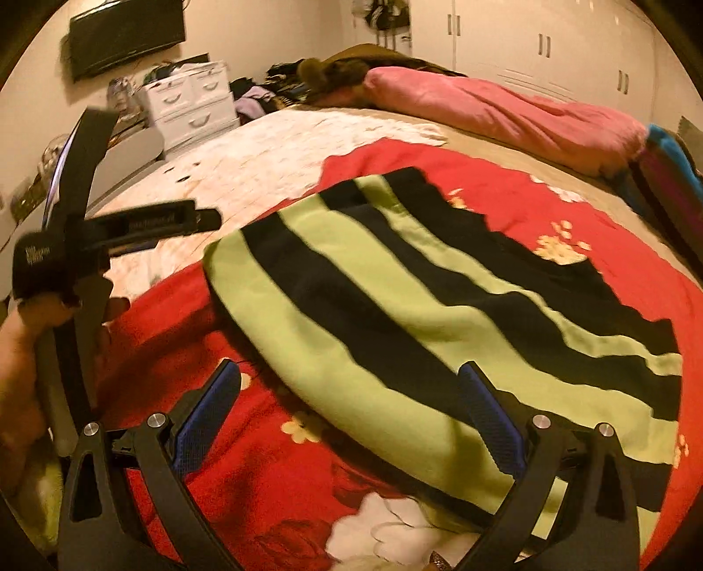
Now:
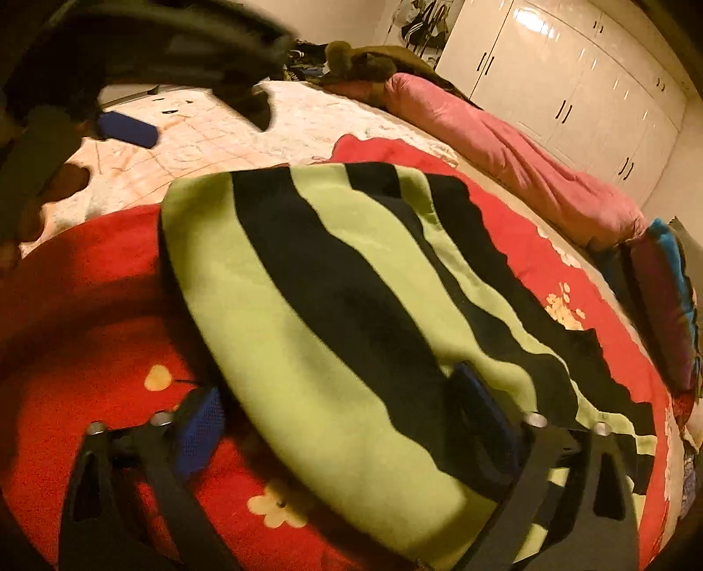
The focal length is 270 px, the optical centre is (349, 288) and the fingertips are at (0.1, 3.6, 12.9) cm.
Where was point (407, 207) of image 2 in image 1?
[370, 209]
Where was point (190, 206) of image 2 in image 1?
[220, 259]
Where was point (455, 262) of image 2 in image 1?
[421, 237]
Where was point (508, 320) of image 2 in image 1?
[472, 272]
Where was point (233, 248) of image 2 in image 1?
[252, 277]
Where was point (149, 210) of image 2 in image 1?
[195, 266]
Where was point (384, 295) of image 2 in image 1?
[344, 280]
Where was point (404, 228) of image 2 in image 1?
[362, 228]
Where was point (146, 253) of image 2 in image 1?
[200, 293]
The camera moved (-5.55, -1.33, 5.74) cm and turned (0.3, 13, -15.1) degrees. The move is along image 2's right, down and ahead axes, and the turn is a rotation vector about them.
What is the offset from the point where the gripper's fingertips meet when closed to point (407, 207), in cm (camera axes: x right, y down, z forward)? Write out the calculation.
Match in image 1: (370, 209)
Lens distortion: small
Without the rotation = (370, 209) rotated by (-0.3, -13, 15.1) degrees = (329, 211)
Shift in x = 329 − 407 = -78 px
Pixels from centre = 329 − 349 = -20 px
Depth = (focal length × move right − pixels from centre × move ahead) / shift = (270 × (-5.55) − (-20) × 5.74) / (-78) = (-1498.5 − (-114.8)) / (-78) = -1383.7 / (-78) = 17.7 cm
Right of the camera ≈ 4.0 cm
Down from the camera ≈ -5.6 cm
Offset = (right, down, depth) − fingertips = (4.0, -5.6, 17.7) − (0.1, 3.6, 12.9) = (3.9, -9.2, 4.8) cm
If I closed now, would that point be between the fingertips? no
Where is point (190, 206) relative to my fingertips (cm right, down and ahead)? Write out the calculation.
Match in image 1: (220, 259)
Lens distortion: too large to triangulate
Estimated depth ≈ 11.2 cm
Right of the camera ≈ -7.8 cm
Down from the camera ≈ -4.0 cm
Offset = (right, down, depth) − fingertips = (-7.8, -4.0, 11.2) − (0.1, 3.6, 12.9) = (-7.9, -7.6, -1.7) cm
If I closed now, would that point be between the fingertips? no
